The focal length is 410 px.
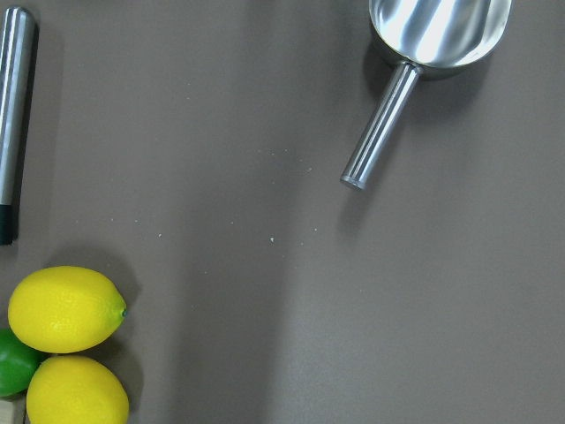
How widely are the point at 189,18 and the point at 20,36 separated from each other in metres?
0.15

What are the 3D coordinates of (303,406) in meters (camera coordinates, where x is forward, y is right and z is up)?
(0.337, 0.016, -0.162)

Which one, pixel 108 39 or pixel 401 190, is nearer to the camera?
pixel 401 190

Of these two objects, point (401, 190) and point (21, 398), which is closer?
point (401, 190)

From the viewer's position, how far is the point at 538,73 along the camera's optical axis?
31.5 centimetres

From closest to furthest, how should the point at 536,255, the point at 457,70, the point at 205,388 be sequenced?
the point at 457,70, the point at 536,255, the point at 205,388

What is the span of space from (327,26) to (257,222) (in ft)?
0.56

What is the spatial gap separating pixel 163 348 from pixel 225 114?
207 millimetres

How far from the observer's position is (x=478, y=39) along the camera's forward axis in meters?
0.29

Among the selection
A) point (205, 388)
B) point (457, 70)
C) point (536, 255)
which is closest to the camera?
point (457, 70)

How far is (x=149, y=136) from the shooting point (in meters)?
0.35

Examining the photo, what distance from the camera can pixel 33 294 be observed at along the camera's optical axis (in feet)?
1.00

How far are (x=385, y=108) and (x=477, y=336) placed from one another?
0.631 feet

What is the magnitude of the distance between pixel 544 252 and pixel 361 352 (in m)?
0.16

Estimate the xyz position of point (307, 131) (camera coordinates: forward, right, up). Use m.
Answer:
(0.336, 0.020, 0.066)

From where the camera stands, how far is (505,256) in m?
0.32

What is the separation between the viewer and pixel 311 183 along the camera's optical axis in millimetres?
336

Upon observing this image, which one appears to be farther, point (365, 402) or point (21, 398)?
point (21, 398)

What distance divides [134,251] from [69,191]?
80mm

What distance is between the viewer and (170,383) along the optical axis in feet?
1.15

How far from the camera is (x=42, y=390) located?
0.30 meters

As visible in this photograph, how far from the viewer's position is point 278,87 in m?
0.34

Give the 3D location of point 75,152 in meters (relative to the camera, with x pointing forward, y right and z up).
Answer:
(0.360, -0.184, 0.052)
